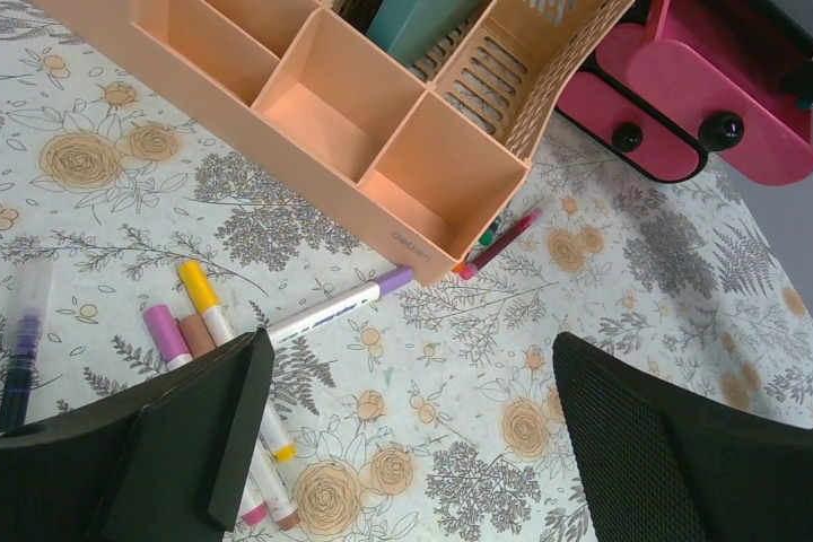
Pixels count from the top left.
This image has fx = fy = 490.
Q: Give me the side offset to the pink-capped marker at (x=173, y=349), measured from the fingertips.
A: 12.4 centimetres to the left
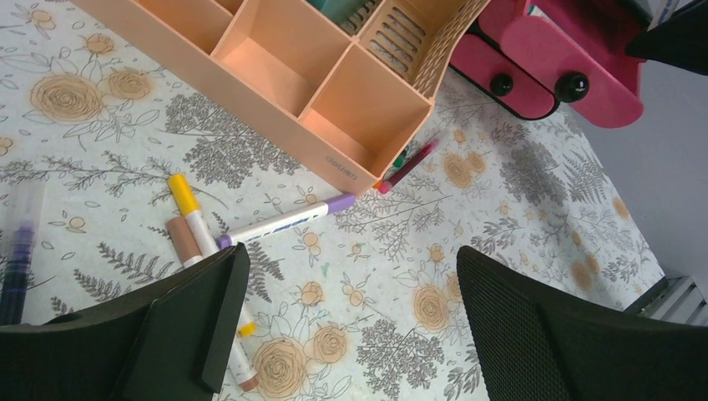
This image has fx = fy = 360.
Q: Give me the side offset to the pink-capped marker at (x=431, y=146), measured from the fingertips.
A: 8.6 centimetres to the right
